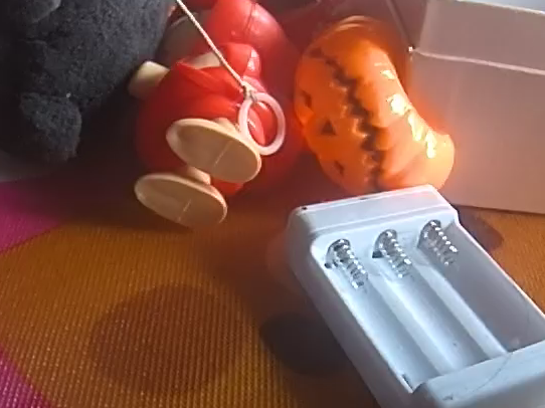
Prompt: A tool is carried from the black plush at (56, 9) straight over to the orange ball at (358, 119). Does it head right or left in the picture?
Response: Right

Prompt: If you stood where the camera is, facing the same way, which way, left or right, would you turn your head to look straight at the orange ball?
Response: Right

Prompt: Which has less clearance from the photo's top edge, the orange ball or the black plush?
Response: The black plush

Prompt: In pixel coordinates with the origin at the top-left and y increasing downward, which has the smaller y value: the orange ball or the black plush?
Response: The black plush

Prompt: With the camera turning leftward, would whatever is at the centre of the current view leave the shot later or earlier than the black plush?
Response: Earlier

